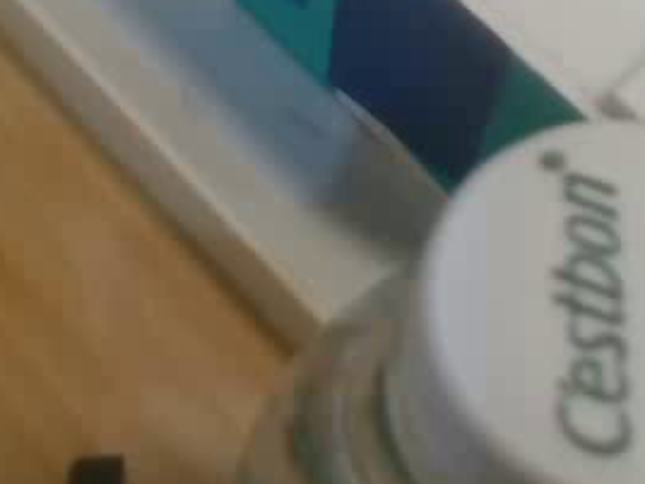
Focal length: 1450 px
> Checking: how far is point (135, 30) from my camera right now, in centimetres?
About 32.8 centimetres
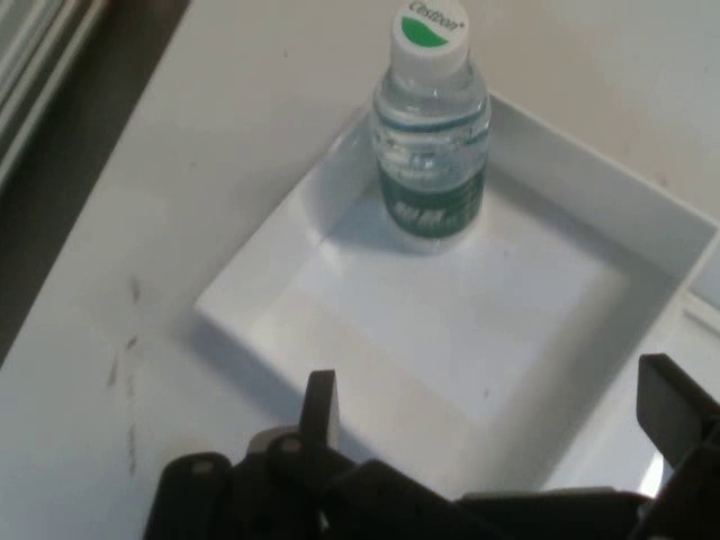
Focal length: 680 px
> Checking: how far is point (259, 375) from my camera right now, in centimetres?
About 41.8 centimetres
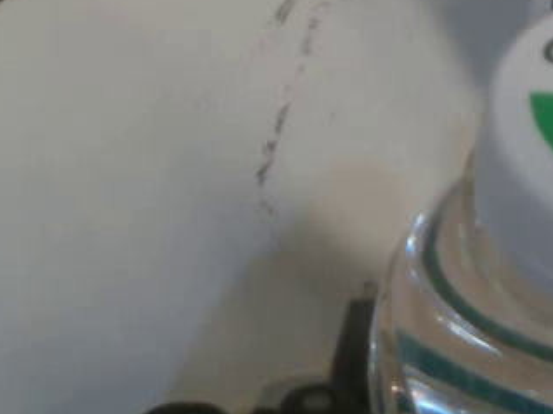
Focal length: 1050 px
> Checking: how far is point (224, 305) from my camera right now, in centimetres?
About 31.0 centimetres
